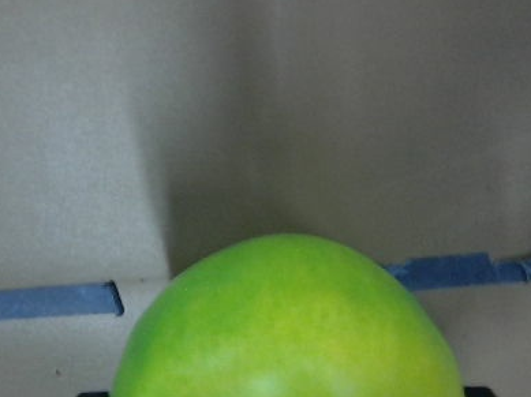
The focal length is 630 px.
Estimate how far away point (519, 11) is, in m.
0.14
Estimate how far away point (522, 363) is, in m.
0.18
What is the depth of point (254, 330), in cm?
12.2
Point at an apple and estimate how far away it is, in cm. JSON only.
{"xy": [287, 379], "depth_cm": 11.9}
